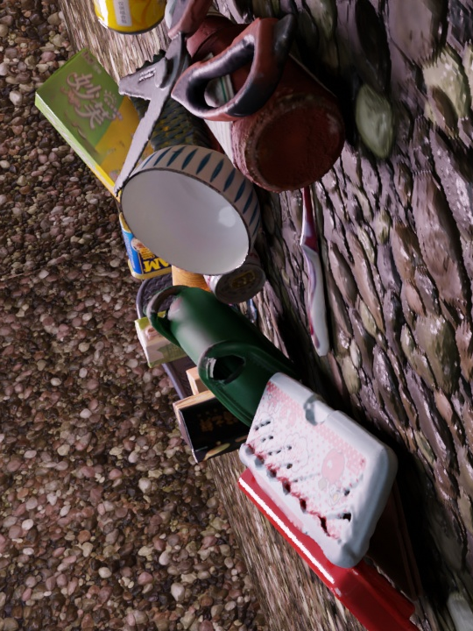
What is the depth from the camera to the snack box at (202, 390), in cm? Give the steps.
Edges: (185, 371), (241, 440)
True span across the view ≈ 11.2 cm
Span in pixels = sqrt((241 - 185)^2 + (440 - 371)^2) = 89 px
Focal length ≈ 800 px
Distance = focal length * true span / span in pixels = 800 * 11.2 / 89 = 100.7 cm
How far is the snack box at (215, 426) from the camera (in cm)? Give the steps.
Edges: (200, 393), (221, 454)
True span across the view ≈ 6.5 cm
Span in pixels = sqrt((221 - 200)^2 + (454 - 393)^2) = 65 px
Distance = focal length * true span / span in pixels = 800 * 6.5 / 65 = 80.0 cm
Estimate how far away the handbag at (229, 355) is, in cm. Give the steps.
Edges: (155, 293), (261, 396)
True span across the view ≈ 13.2 cm
Span in pixels = sqrt((261 - 155)^2 + (396 - 293)^2) = 148 px
Distance = focal length * true span / span in pixels = 800 * 13.2 / 148 = 71.4 cm
